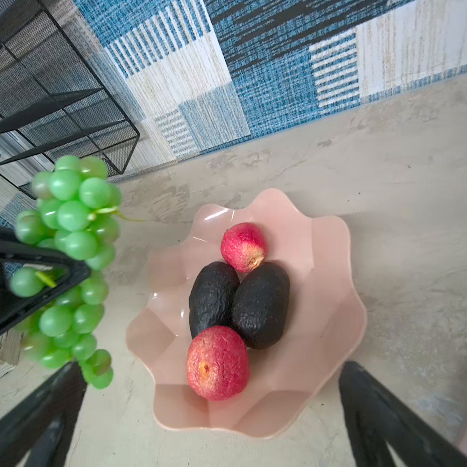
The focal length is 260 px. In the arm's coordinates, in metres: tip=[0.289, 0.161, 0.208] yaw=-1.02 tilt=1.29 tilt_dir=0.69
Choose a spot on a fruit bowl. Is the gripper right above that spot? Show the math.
Fruit bowl: pixel (292, 368)
Going straight down, the gripper lands at: (313, 455)
Offset right in the image ≈ 0.002 m
Offset up in the image ≈ 0.056 m
Image right, in the arm's axes = (cos(yaw), sin(yaw)) = (cos(-1.02), sin(-1.02)) = (0.523, -0.852)
Image up, in the arm's axes = (-sin(yaw), cos(yaw)) = (0.852, 0.523)
Move = offset right × image right + offset up × image up = 0.002 × (0.523, -0.852) + 0.056 × (0.852, 0.523) = (0.049, 0.028) m
New position = tip + move = (0.289, 0.161) + (0.049, 0.028) = (0.338, 0.189) m
Distance to move = √(0.049² + 0.028²) = 0.056 m
Lined up (within 0.02 m)? 0.056 ≥ 0.02, so no
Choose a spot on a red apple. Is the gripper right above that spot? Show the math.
Red apple: pixel (216, 355)
Going straight down, the gripper lands at: (313, 455)
Offset right in the image ≈ -0.049 m
Offset up in the image ≈ 0.058 m
Image right, in the arm's axes = (cos(yaw), sin(yaw)) = (cos(-1.02), sin(-1.02)) = (0.523, -0.852)
Image up, in the arm's axes = (-sin(yaw), cos(yaw)) = (0.852, 0.523)
Move = offset right × image right + offset up × image up = -0.049 × (0.523, -0.852) + 0.058 × (0.852, 0.523) = (0.024, 0.072) m
New position = tip + move = (0.289, 0.161) + (0.024, 0.072) = (0.313, 0.233) m
Distance to move = √(0.024² + 0.072²) = 0.076 m
Lined up (within 0.02 m)? 0.076 ≥ 0.02, so no
